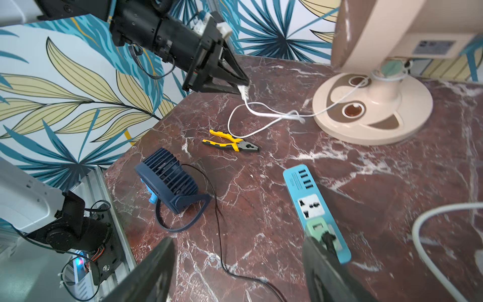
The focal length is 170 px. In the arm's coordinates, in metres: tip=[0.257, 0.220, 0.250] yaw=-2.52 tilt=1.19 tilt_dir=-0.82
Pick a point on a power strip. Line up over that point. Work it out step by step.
Power strip: at (311, 206)
Where the gripper would land: (283, 283)
Gap right in the picture: about 0.065 m
Gap up in the picture: about 0.095 m
Picture right, in the arm's axes = (cos(yaw), sin(yaw)) = (cos(-2.52), sin(-2.52)) = (-0.813, -0.582)
Picture up, in the arm's axes = (-sin(yaw), cos(yaw)) = (0.582, -0.813)
Move = gap right * picture right + gap up * picture up = 0.065 * (-0.813, -0.582) + 0.095 * (0.582, -0.813) = (0.002, -0.115) m
Target = tip + move = (0.257, 0.220) + (0.002, -0.115) = (0.259, 0.105) m
Distance to move = sqrt(0.002^2 + (-0.115)^2) = 0.115 m
Already lined up (within 0.02 m)? 0.115 >= 0.02, so no
